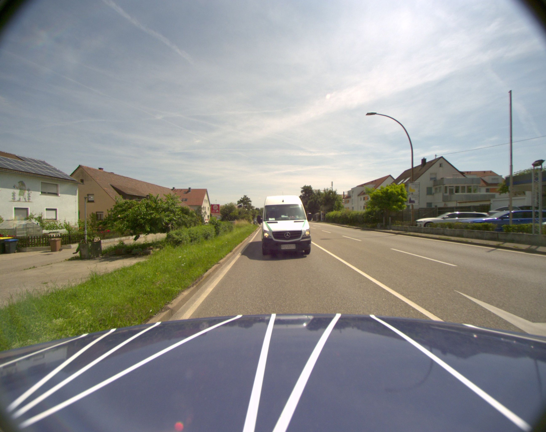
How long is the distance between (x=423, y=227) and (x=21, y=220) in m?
37.0

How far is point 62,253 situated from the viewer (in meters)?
13.9

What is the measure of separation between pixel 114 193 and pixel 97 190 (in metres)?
2.03

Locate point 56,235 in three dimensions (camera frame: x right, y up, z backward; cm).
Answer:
(-2033, -166, -1788)

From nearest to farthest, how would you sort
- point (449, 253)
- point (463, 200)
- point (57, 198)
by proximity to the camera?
point (449, 253)
point (57, 198)
point (463, 200)

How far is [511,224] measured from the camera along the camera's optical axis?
924 centimetres

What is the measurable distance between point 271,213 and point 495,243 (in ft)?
35.8

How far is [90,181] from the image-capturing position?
29.6m

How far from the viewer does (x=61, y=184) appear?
2213 cm

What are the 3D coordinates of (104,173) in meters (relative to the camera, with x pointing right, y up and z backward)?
(-29.02, 7.54, -32.77)

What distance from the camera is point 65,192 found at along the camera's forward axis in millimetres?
22469

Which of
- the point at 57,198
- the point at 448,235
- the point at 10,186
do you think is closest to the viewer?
the point at 448,235

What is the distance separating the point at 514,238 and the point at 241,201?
52082 millimetres

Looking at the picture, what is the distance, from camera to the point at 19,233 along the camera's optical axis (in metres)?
15.4

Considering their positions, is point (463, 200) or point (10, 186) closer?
point (10, 186)

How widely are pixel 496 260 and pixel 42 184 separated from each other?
3529 cm

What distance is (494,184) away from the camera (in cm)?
5360

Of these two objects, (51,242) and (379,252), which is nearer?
(379,252)

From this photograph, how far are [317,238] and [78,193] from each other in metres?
29.7

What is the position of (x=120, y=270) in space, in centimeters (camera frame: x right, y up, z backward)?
(-586, -201, -734)

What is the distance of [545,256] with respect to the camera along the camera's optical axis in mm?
6521

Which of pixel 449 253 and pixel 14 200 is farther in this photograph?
pixel 14 200

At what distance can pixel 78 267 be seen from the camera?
9.25 m
